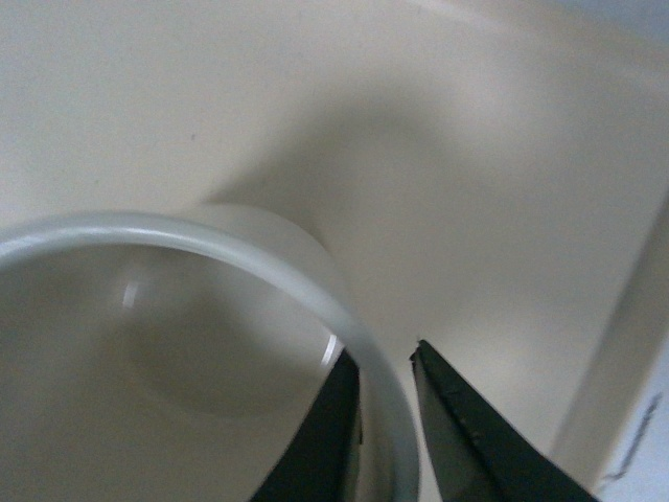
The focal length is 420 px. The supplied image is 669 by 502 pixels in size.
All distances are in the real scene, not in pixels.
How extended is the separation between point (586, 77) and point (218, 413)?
0.18m

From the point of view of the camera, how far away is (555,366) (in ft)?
0.51

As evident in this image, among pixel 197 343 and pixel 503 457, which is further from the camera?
pixel 197 343

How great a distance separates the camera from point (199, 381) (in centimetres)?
14.7

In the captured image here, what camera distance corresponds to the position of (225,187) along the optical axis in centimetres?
15.4

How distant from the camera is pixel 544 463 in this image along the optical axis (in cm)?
6.2

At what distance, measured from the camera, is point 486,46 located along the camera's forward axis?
15.1cm

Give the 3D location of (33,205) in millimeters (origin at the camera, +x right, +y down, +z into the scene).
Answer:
(-115, -19, 158)

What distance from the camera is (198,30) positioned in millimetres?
150

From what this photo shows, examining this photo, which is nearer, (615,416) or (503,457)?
(503,457)

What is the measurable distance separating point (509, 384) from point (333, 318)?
0.374 ft

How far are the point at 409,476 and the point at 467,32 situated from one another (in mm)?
147

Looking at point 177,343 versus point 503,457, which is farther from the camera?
point 177,343

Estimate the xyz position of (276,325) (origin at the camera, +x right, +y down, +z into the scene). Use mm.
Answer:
(-21, 25, 147)

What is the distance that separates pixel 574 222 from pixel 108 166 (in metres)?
0.17

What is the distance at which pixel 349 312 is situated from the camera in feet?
0.24

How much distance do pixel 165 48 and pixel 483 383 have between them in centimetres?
17.2

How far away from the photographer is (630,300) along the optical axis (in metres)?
0.15

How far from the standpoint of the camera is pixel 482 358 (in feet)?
0.52

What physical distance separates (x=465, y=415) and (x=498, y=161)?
10.9cm

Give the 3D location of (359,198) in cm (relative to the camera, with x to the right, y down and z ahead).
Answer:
(0.9, -2.1, 15.5)
